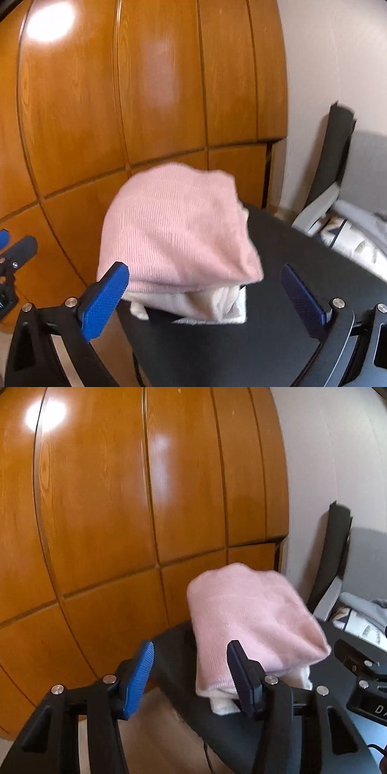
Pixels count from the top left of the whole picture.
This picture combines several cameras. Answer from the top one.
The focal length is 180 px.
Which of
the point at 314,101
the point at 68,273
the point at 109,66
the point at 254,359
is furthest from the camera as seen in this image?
the point at 314,101

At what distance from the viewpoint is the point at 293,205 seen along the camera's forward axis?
122.1cm

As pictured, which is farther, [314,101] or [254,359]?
[314,101]

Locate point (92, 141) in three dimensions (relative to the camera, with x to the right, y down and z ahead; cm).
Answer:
(-32.0, -17.0, 50.3)

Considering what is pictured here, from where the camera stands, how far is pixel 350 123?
0.691m

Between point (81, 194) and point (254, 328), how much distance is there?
2.002 feet

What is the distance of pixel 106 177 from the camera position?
1.860 ft

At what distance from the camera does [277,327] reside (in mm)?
219

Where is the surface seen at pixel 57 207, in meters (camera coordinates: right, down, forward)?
(-0.463, 0.035, 0.493)

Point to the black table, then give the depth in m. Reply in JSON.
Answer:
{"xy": [308, 256], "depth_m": 0.353}

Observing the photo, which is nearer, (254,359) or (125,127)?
(254,359)

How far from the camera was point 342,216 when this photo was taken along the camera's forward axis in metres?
0.557

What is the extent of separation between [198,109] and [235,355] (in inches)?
29.20

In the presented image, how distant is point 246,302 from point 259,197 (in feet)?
2.698

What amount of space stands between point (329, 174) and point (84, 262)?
4.148ft

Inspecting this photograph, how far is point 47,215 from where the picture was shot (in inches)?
18.75

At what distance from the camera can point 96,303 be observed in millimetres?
62

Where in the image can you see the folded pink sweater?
[174,226]

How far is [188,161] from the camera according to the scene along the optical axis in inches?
28.51
